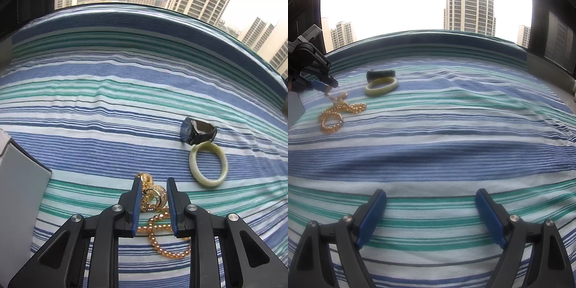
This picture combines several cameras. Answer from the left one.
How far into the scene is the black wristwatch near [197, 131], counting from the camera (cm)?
That's 17.7 centimetres.

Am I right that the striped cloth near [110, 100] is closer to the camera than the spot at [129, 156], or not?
Nope.

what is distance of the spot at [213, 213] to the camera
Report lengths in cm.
The camera is 17.0 centimetres from the spot at [213, 213].

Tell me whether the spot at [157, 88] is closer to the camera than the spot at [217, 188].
Nope.

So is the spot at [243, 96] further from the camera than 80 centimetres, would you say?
Nope.

